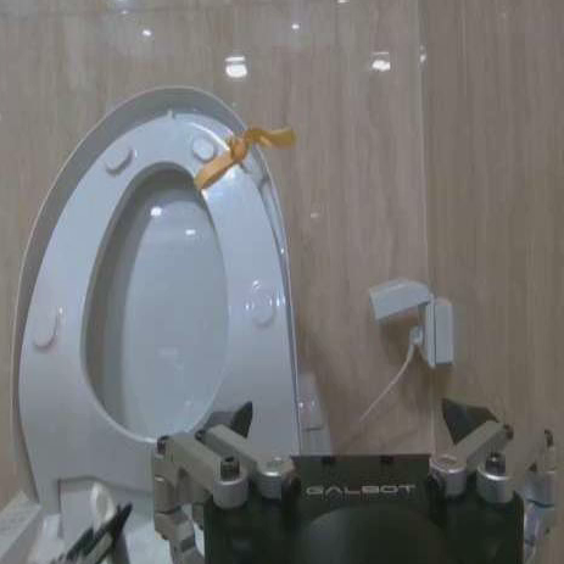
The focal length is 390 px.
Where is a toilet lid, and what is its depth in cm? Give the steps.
Pixel: (155, 311)
Opposite edges: (17, 303), (287, 284)
Apparent span = √((287 - 17)² + (303 - 284)²) = 271 px
True span ≈ 38.0 cm
Depth = focal length · true span / apparent span = 390 · 38.0 / 271 = 54.7 cm
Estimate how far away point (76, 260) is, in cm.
54.7
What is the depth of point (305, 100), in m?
0.852
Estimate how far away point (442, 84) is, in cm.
78.8
